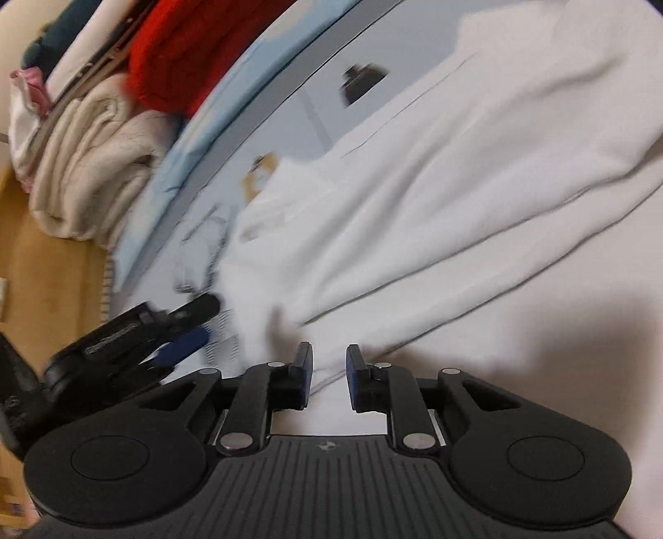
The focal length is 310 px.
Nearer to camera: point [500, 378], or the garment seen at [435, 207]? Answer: point [500, 378]
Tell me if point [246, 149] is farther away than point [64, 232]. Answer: No
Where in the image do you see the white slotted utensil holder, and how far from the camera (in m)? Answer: No white slotted utensil holder in view
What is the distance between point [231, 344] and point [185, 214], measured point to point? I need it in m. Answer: 0.306
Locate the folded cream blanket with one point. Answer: [83, 174]
